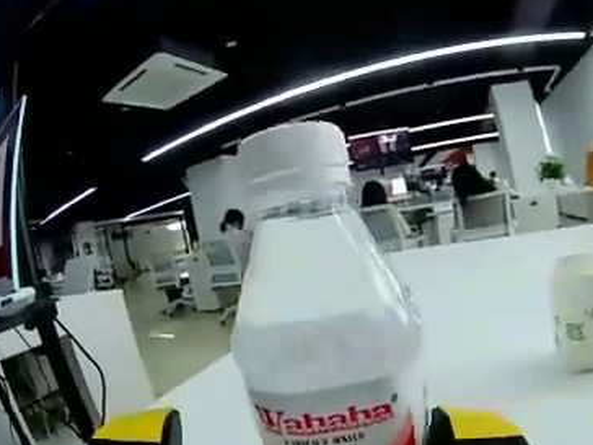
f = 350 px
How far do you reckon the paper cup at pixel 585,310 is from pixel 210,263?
3.79 meters

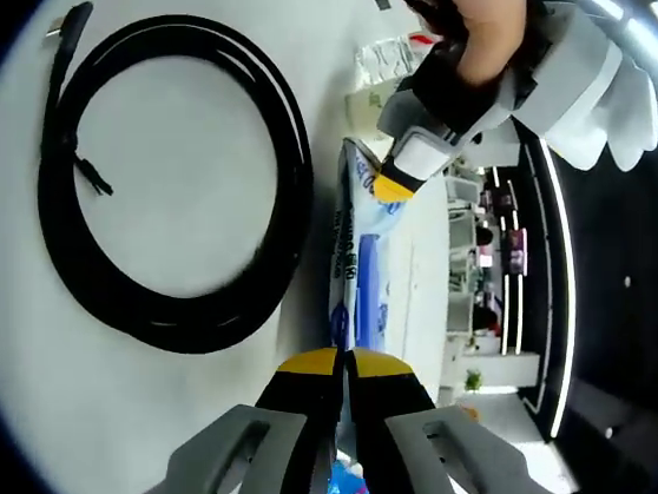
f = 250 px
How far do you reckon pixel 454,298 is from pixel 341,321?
2.62 meters

